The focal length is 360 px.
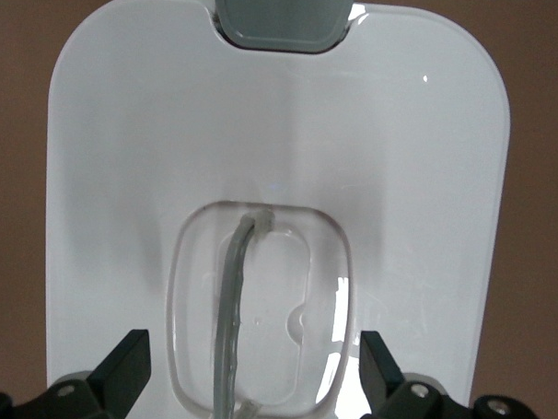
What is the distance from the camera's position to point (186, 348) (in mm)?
195

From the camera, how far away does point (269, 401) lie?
0.20 m

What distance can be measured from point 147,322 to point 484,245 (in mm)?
182

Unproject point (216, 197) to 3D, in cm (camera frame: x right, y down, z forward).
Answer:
(-3.2, -0.6, 18.3)

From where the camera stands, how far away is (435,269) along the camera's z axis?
0.597ft

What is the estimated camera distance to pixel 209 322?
0.633 ft

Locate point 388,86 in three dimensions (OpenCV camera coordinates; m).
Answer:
(0.052, -0.059, 0.171)

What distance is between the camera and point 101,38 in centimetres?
17.2

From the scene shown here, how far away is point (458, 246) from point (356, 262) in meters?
0.05

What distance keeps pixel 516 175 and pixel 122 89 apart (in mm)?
202

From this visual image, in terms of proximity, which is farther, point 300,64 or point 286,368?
point 286,368

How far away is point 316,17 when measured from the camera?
6.40 inches

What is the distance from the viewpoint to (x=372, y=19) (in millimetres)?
166

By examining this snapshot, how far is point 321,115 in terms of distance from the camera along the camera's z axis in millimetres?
174

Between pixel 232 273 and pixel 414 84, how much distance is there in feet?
0.41

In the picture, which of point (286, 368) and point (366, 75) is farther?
point (286, 368)

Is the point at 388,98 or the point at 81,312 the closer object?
the point at 388,98

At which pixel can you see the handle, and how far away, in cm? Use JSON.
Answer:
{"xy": [235, 294], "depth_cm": 18.3}
